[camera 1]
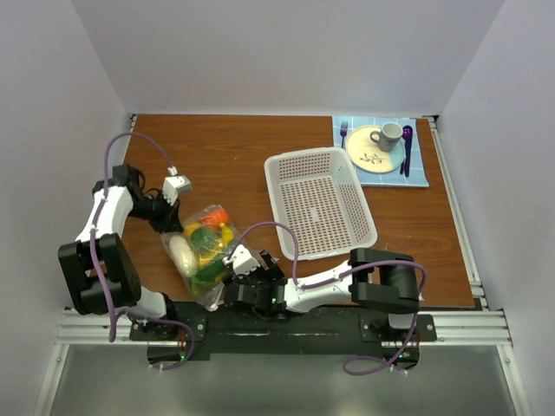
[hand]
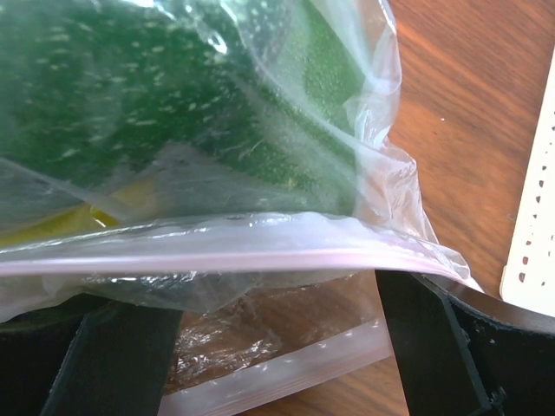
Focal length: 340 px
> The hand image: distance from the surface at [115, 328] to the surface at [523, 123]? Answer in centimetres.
24.2cm
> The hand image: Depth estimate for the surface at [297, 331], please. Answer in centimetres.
16.2cm
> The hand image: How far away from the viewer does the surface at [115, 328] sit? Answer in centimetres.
8.5cm
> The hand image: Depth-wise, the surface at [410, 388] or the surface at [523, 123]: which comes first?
the surface at [410, 388]
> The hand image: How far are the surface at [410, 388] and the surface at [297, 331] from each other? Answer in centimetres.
6.3cm
